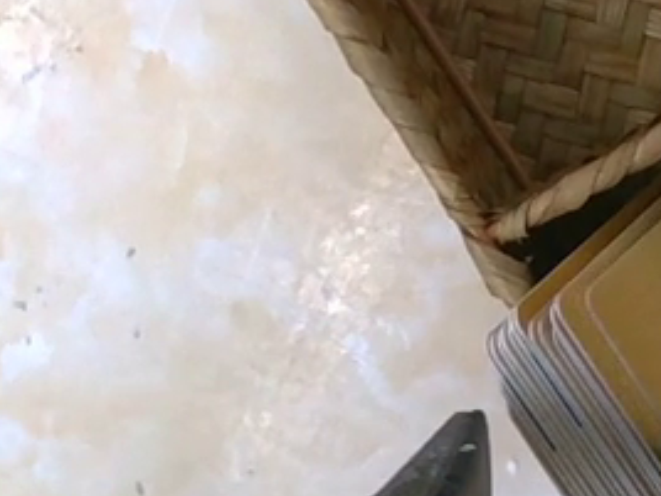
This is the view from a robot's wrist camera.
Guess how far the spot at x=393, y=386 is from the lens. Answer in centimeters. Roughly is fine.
24 centimeters
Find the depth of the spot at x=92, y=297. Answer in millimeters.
252 millimeters
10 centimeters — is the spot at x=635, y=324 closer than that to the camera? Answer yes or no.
No
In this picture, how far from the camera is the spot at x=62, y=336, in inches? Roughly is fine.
10 inches
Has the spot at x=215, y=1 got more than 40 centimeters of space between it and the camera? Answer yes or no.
No
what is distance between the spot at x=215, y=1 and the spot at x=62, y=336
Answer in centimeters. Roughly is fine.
8 centimeters
